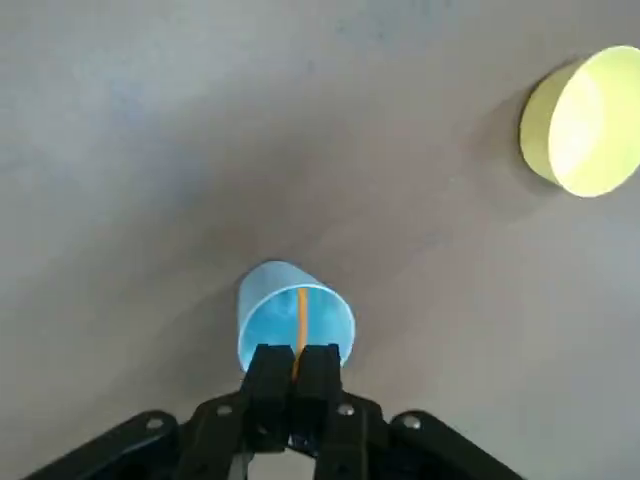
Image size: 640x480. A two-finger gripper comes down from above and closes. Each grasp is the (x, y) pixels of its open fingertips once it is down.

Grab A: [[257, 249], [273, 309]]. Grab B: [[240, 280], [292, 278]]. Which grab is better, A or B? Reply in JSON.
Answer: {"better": "A", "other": "finger_hits_object"}

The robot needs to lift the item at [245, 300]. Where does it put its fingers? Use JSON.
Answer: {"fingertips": [[271, 256], [283, 293]]}

